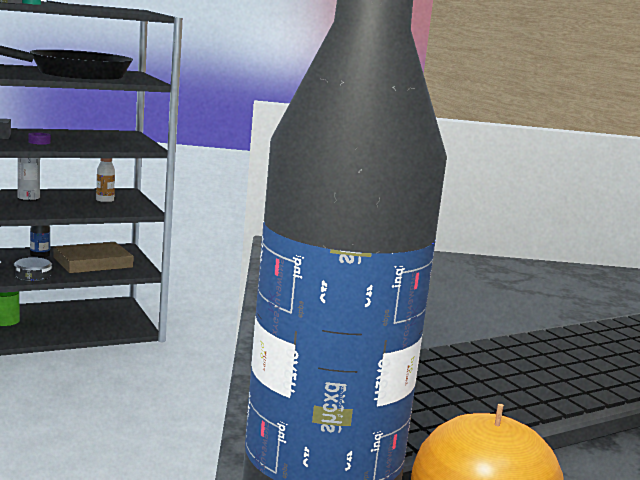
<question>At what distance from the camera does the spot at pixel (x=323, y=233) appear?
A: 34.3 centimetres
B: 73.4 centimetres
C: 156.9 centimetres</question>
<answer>A: 34.3 centimetres</answer>
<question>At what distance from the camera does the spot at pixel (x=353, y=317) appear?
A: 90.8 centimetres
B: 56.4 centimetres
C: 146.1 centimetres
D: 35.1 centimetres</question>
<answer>D: 35.1 centimetres</answer>
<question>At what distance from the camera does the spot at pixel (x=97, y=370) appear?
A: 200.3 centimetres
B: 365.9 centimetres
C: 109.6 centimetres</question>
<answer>A: 200.3 centimetres</answer>
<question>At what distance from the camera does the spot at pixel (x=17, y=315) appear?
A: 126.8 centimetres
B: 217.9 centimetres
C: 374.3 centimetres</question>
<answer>B: 217.9 centimetres</answer>
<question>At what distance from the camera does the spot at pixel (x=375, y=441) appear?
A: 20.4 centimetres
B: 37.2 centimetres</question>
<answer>B: 37.2 centimetres</answer>
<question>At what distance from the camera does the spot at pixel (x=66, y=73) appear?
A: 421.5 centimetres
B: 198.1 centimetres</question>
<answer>B: 198.1 centimetres</answer>
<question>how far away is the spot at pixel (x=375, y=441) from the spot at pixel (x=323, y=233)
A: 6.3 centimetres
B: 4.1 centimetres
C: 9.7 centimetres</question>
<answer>C: 9.7 centimetres</answer>
